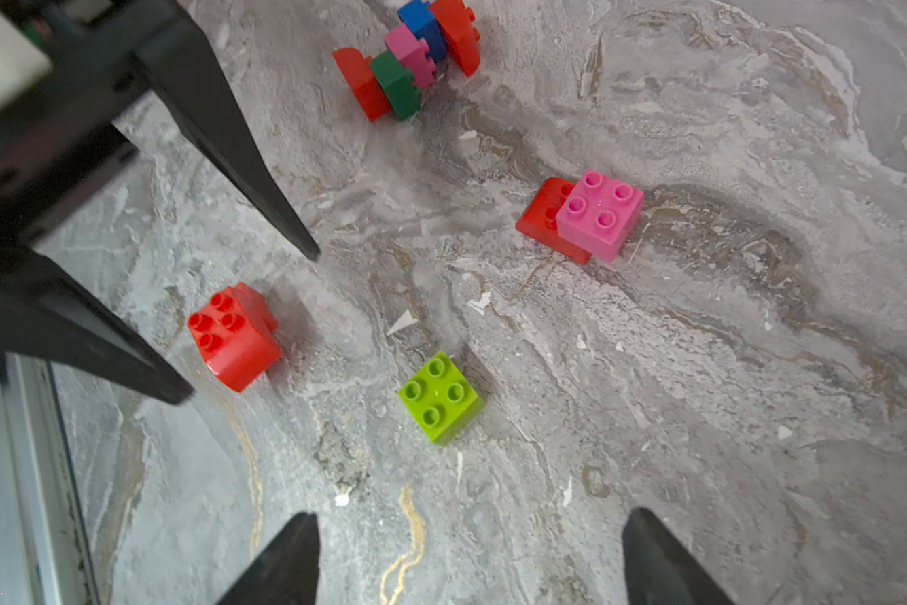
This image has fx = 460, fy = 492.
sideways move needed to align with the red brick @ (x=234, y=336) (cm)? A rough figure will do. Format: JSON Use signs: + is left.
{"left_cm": 14}
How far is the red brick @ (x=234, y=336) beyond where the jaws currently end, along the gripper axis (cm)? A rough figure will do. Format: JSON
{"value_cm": 15}
